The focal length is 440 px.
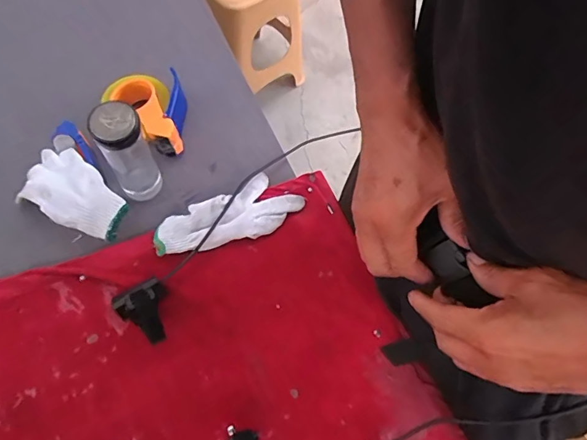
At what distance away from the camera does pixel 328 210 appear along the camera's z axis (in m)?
0.691

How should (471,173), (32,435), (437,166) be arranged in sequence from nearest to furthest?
1. (471,173)
2. (437,166)
3. (32,435)

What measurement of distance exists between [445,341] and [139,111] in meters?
0.575

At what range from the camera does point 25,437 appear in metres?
0.539

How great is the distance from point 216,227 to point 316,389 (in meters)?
0.266

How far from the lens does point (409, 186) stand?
0.343 meters

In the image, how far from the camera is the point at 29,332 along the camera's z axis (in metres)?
0.589

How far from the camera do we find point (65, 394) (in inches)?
22.07

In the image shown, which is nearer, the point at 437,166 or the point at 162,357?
the point at 437,166

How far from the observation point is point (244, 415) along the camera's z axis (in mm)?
565

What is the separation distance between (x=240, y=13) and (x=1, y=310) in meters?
1.059

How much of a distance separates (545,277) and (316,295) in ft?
1.208

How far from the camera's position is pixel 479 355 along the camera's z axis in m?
0.307

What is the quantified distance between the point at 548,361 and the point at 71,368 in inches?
21.74

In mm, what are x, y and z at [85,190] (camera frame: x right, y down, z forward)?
(-310, -44, 639)

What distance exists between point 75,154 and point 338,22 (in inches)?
69.07

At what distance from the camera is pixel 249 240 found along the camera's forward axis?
658 mm

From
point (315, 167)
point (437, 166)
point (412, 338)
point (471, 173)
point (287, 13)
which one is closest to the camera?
point (471, 173)

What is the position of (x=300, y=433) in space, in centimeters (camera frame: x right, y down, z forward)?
(0.9, 27.0, 55.3)

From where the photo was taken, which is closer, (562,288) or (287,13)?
(562,288)

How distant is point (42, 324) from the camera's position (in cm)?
59.4

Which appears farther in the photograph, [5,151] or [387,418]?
[5,151]

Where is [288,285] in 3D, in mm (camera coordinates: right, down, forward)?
(-7, 96, 642)
